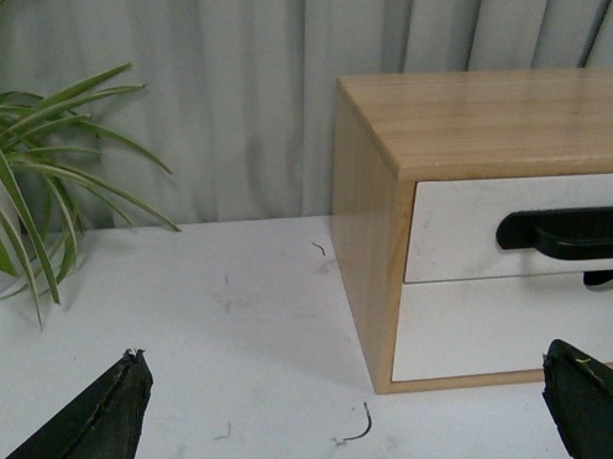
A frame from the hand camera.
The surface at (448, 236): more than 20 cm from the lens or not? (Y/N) Y
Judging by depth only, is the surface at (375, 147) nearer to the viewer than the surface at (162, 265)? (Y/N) Y
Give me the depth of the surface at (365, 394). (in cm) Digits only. 41.4
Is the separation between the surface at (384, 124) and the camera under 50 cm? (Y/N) Y
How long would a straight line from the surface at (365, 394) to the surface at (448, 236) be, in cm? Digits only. 16.3
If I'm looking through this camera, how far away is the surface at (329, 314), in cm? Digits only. 50.7
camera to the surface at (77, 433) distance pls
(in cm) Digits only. 7.3
